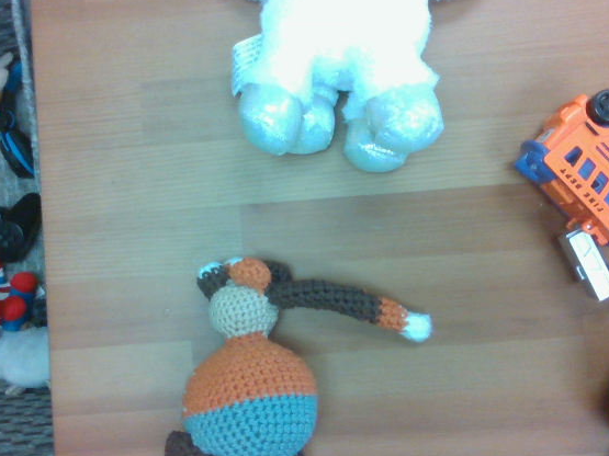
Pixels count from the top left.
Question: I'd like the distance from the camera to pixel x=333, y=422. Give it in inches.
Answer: The camera is 16in from pixel x=333, y=422.

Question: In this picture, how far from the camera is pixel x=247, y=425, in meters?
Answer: Approximately 0.35m.

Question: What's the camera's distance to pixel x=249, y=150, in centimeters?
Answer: Looks like 42cm.

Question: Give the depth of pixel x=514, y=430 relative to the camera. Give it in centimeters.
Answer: Approximately 42cm.

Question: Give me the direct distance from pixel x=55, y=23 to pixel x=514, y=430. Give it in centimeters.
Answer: Roughly 38cm in a straight line.

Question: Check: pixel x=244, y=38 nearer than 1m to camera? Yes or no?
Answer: Yes.

